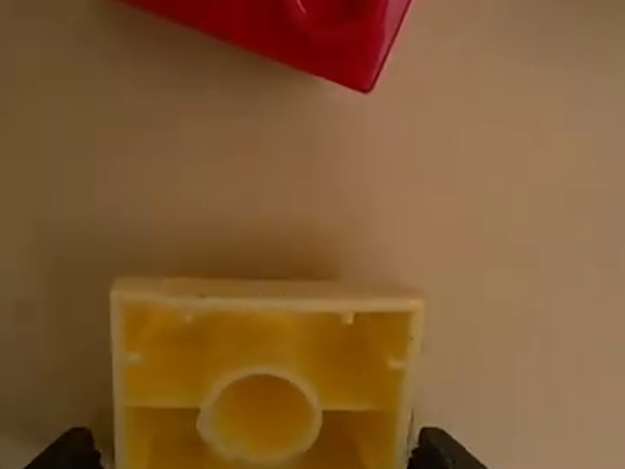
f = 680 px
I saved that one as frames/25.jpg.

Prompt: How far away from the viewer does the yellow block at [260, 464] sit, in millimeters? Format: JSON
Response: {"result_mm": 83}

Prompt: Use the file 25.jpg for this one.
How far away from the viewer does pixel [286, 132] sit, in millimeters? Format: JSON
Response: {"result_mm": 87}

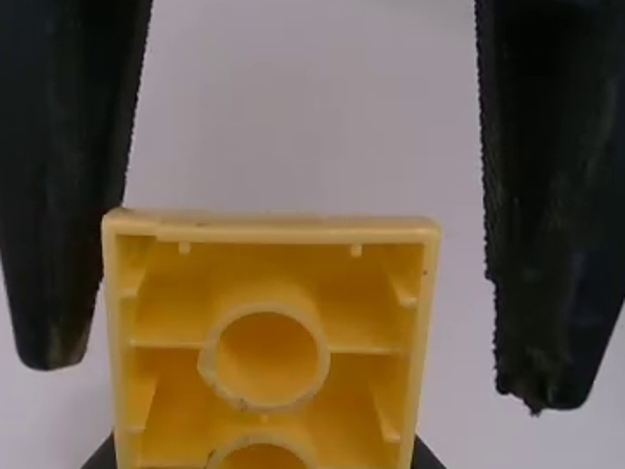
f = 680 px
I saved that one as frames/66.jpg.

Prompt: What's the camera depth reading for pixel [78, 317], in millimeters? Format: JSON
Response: {"result_mm": 75}

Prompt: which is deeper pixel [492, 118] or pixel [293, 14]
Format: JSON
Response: {"result": "pixel [293, 14]"}

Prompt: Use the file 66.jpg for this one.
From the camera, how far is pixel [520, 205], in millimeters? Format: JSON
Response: {"result_mm": 87}

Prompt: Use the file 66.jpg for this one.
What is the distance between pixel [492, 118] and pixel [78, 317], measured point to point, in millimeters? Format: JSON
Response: {"result_mm": 61}

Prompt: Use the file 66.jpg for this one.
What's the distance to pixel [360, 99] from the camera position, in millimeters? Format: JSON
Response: {"result_mm": 347}

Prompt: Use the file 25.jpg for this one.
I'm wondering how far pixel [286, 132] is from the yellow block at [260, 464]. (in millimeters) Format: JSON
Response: {"result_mm": 42}

